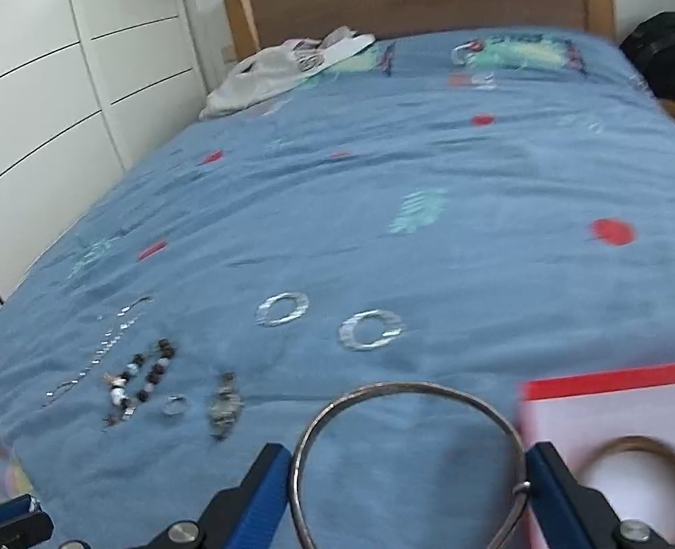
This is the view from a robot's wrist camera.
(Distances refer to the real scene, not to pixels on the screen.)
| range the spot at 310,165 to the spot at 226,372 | 39.5 cm |
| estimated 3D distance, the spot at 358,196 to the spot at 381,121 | 32.4 cm |
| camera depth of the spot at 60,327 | 46.4 cm |
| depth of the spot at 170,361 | 33.6 cm |
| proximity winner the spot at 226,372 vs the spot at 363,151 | The spot at 226,372 |
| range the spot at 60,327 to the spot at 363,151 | 50.2 cm |
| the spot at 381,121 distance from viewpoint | 74.8 cm |
